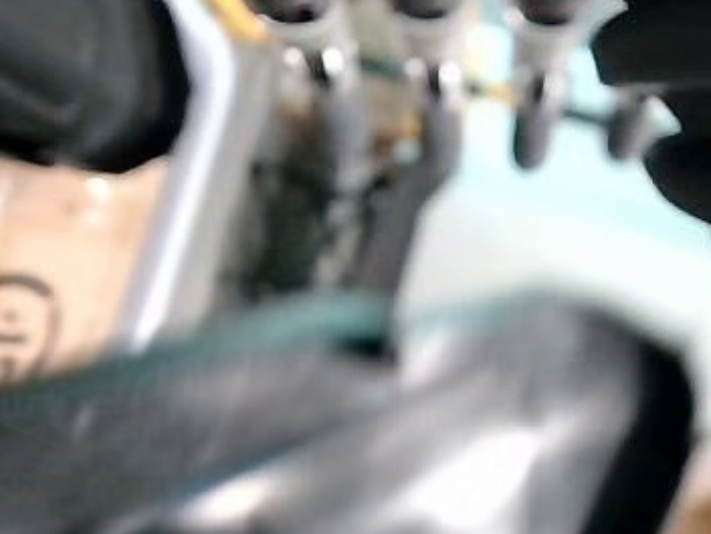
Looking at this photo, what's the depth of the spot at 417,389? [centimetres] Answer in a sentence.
The camera is separated from the spot at 417,389 by 16.9 cm.

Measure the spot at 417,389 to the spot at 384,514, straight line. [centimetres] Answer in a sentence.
The distance separating the spot at 417,389 and the spot at 384,514 is roughly 4.2 cm.

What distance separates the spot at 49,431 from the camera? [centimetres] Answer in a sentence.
The camera sees the spot at 49,431 at a depth of 14.7 cm.

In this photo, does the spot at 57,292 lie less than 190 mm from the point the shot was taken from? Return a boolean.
false

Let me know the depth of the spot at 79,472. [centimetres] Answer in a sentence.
The camera is separated from the spot at 79,472 by 15.3 cm.

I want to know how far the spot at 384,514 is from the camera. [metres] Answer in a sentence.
In camera coordinates, the spot at 384,514 has a depth of 0.180 m.

